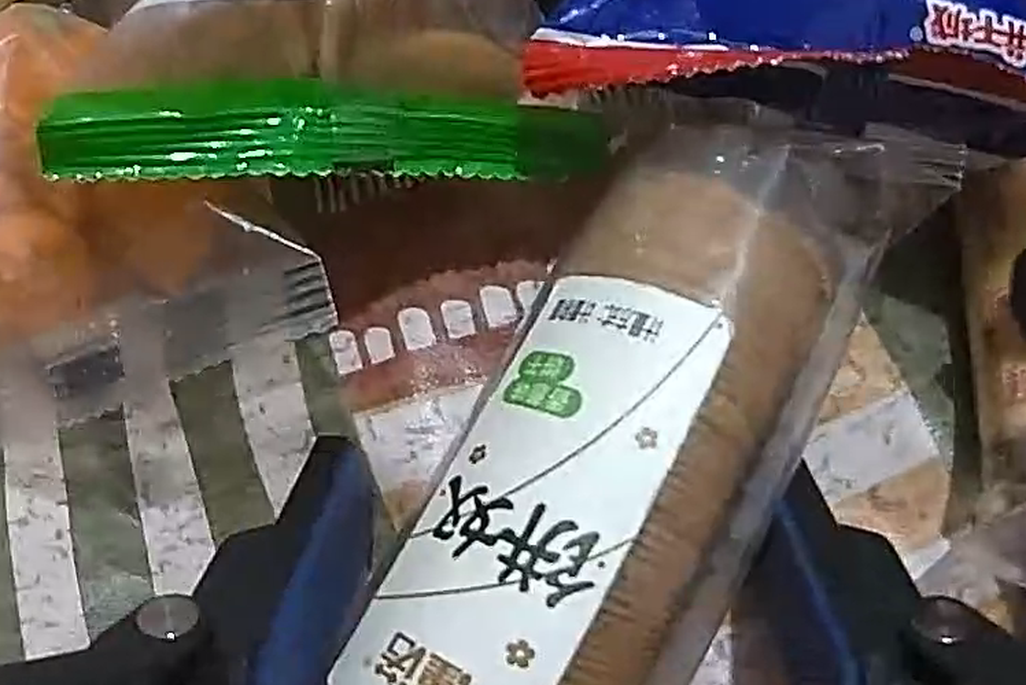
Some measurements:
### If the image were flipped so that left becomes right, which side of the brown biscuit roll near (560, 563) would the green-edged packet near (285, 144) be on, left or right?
Right

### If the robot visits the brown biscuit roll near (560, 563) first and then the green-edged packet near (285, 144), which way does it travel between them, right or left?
Left

